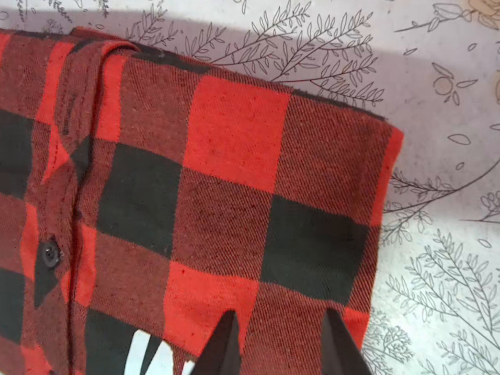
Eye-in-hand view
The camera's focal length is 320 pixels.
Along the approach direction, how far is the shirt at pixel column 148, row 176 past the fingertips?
6.5 cm
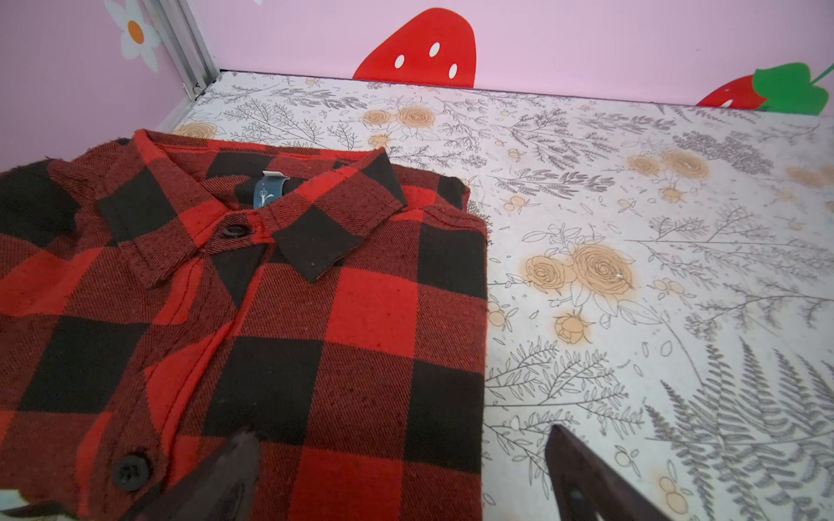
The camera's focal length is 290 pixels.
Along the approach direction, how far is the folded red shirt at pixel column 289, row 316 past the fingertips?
4.8 cm
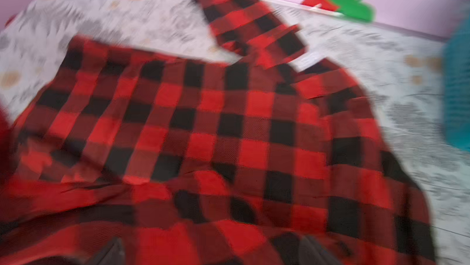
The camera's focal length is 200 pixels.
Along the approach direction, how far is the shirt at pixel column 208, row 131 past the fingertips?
22.5 cm
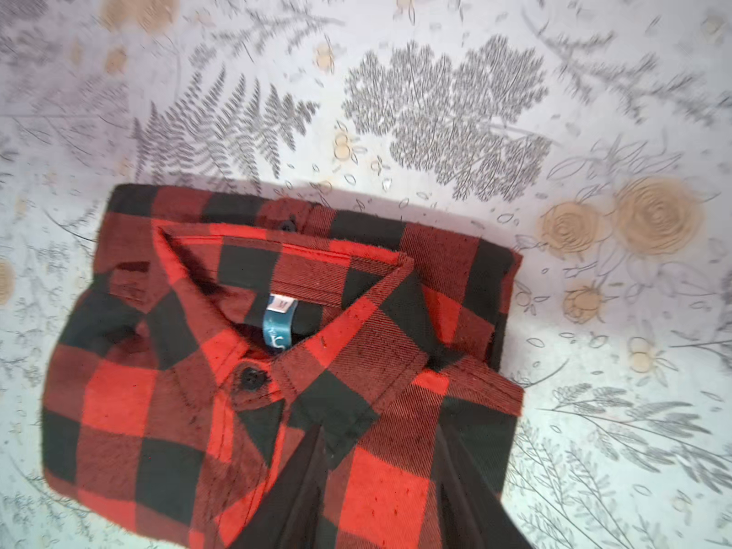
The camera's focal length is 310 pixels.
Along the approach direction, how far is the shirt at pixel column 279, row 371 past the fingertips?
5.4 cm
